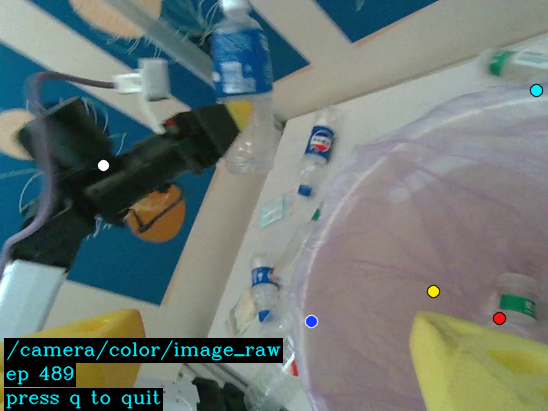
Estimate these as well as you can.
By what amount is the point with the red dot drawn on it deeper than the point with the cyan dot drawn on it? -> Roughly 19.1 cm.
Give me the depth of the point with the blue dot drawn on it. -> Roughly 27.6 cm.
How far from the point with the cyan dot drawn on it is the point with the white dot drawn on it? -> Roughly 36.9 cm.
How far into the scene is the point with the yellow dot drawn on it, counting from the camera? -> Roughly 37.6 cm.
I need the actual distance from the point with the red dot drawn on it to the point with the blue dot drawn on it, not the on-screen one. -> Roughly 26.0 cm.
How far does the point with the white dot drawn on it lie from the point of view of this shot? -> Roughly 35.3 cm.
